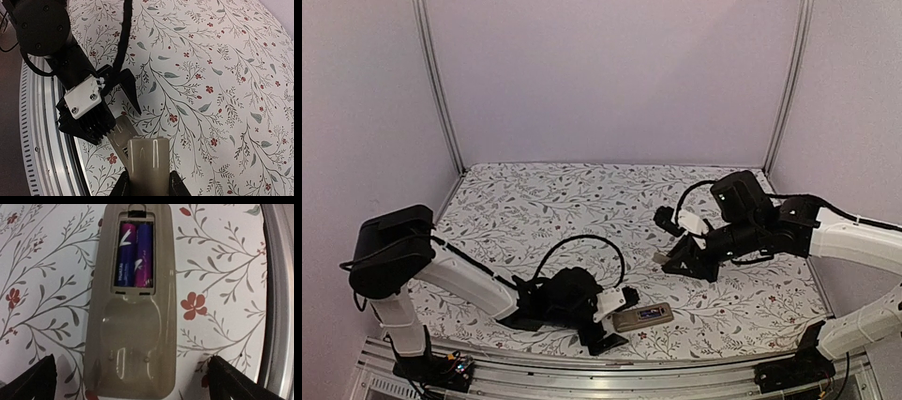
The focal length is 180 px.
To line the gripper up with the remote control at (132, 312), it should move 0.0 centimeters right and 3.3 centimeters up.
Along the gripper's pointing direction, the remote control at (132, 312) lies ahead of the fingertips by 1.1 centimeters.
